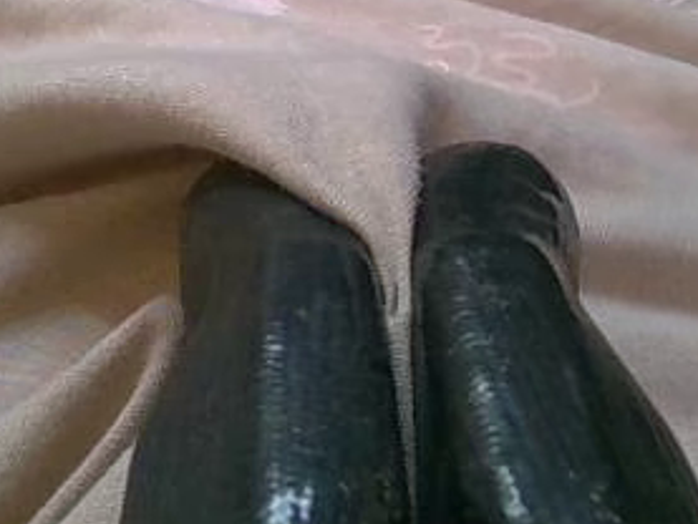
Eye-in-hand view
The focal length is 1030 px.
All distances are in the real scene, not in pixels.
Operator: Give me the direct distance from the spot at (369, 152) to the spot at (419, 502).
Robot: 3.0 centimetres
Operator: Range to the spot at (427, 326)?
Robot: 6.7 centimetres
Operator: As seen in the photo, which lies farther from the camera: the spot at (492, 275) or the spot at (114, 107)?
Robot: the spot at (114, 107)
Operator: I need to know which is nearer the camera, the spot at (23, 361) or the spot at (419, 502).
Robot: the spot at (419, 502)
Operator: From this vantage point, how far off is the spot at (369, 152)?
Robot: 8.1 centimetres
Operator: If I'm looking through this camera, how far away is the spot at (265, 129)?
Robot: 8.5 centimetres
